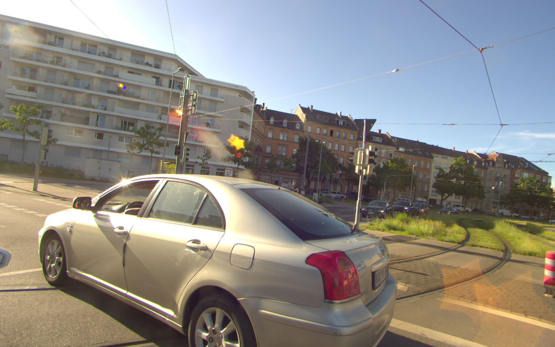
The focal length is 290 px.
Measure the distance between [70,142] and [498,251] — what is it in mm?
55278

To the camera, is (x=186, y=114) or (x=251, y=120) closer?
(x=186, y=114)

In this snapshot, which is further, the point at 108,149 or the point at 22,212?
the point at 108,149

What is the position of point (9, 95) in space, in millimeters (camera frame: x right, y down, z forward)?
(-40662, -12433, 43014)

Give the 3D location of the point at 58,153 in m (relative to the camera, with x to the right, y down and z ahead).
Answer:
(-35.38, -4.29, 45.88)

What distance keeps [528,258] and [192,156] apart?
4859 cm

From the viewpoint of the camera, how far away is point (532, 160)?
90.3ft

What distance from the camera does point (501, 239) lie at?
14385mm

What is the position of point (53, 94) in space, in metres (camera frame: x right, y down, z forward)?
(-35.65, -13.31, 45.23)

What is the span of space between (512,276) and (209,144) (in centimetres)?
4910

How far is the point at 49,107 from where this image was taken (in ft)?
146

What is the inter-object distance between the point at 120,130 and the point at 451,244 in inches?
2037

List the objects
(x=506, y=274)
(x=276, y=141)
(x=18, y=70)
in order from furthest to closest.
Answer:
(x=276, y=141) → (x=18, y=70) → (x=506, y=274)

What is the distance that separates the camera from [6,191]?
1431cm

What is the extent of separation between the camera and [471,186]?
214 feet

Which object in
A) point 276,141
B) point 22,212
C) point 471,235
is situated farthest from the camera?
point 276,141

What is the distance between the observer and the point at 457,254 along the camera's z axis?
8739mm

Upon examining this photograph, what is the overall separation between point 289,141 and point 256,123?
12.9 meters

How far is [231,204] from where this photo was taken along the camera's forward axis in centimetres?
342

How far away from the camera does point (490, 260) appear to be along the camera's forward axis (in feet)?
27.3

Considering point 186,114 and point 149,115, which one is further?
point 149,115

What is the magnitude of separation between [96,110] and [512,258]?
54.9 m

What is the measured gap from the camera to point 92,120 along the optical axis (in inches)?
1841
